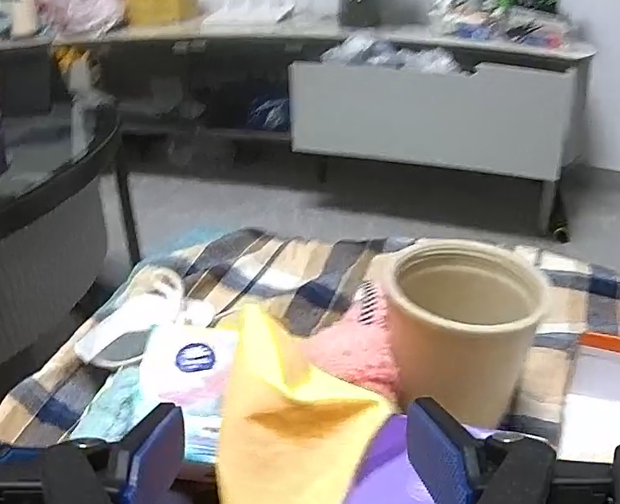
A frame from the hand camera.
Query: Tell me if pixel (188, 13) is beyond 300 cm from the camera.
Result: no
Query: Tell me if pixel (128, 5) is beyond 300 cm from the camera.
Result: no
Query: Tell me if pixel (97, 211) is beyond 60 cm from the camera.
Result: yes
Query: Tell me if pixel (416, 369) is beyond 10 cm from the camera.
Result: yes
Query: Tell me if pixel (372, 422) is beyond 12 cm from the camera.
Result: yes
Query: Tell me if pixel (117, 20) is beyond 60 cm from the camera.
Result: yes
